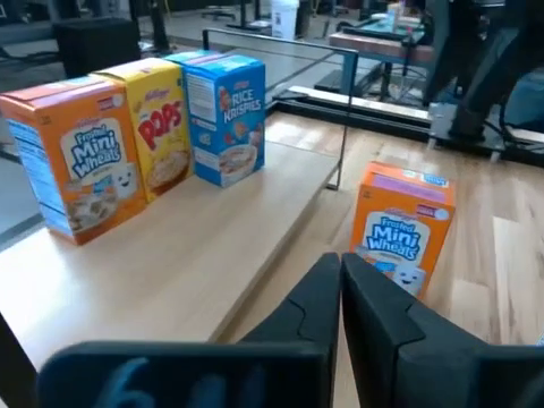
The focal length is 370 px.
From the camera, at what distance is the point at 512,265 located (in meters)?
0.378

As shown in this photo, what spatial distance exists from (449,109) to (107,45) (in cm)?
330.1

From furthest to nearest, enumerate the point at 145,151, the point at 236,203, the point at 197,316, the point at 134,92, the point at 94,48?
the point at 94,48 → the point at 236,203 → the point at 145,151 → the point at 134,92 → the point at 197,316

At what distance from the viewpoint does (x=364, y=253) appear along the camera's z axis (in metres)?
0.307

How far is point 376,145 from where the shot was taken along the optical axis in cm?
63.9

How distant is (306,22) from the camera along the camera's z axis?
4.874 metres

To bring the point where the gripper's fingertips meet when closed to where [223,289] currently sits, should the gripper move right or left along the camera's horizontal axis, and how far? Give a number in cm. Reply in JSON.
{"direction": "left", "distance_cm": 5.8}

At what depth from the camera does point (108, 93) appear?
0.988 feet

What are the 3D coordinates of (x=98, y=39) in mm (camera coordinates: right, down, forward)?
(-1423, -1361, 3187)

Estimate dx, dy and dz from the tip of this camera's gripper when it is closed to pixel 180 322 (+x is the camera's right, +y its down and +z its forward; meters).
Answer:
(-0.085, 0.063, 0.155)

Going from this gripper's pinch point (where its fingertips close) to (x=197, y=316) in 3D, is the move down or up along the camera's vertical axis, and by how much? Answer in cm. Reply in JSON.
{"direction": "down", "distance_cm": 6.0}

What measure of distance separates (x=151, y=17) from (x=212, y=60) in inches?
188.82

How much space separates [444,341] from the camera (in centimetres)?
5.6

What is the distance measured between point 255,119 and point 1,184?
215.4 centimetres

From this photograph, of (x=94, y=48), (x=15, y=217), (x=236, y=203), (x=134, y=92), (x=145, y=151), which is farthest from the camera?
(x=94, y=48)

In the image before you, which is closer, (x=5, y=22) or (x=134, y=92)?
(x=134, y=92)

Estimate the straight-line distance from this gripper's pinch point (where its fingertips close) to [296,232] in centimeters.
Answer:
31.4

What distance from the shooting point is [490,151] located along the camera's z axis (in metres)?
0.600

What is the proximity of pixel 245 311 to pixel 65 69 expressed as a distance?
3.685m

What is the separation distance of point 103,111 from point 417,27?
1.759m

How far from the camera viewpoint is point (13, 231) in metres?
1.730

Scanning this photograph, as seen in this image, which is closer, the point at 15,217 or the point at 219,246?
the point at 219,246

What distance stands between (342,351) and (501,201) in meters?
0.357

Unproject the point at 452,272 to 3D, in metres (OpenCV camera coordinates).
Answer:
(0.191, 0.072, 0.368)

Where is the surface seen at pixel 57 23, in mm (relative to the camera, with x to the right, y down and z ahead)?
(-1706, -1448, 3124)

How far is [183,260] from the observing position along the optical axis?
0.318 m

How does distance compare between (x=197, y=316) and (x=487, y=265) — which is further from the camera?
(x=487, y=265)
